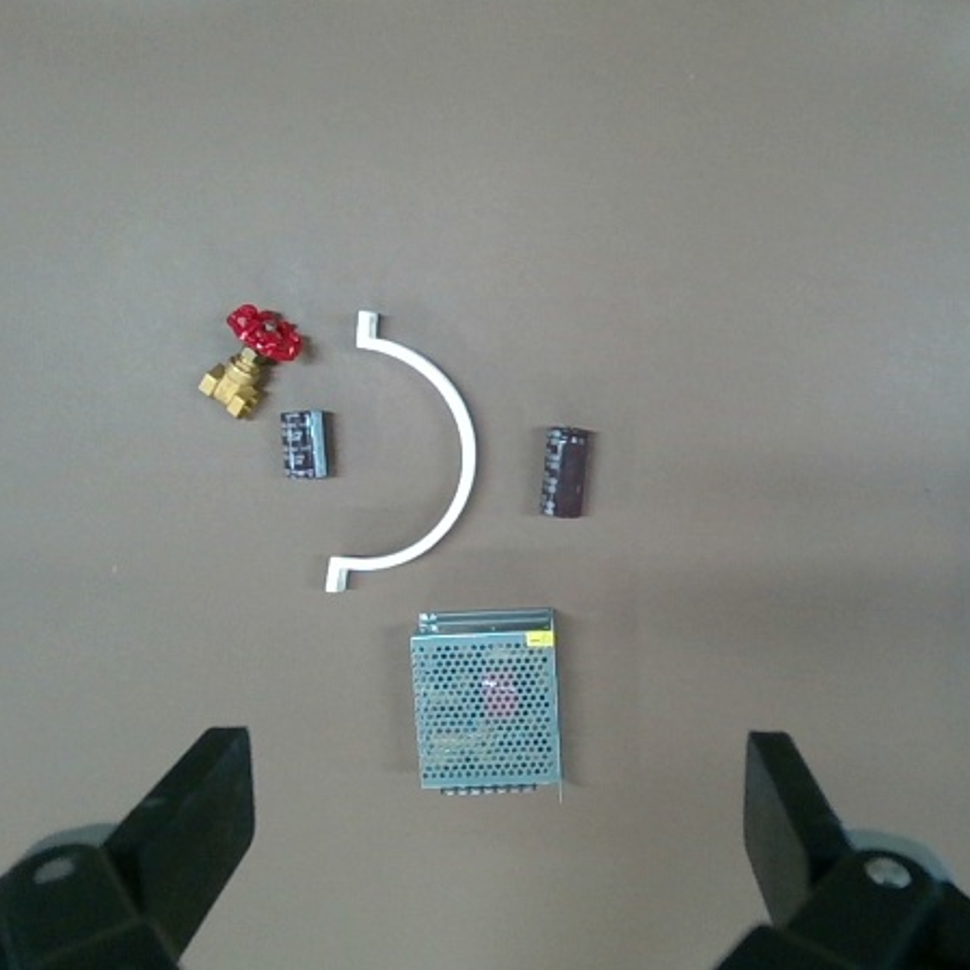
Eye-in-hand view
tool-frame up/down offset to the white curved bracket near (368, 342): 107 millimetres up.
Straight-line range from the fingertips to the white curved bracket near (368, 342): 447 millimetres.
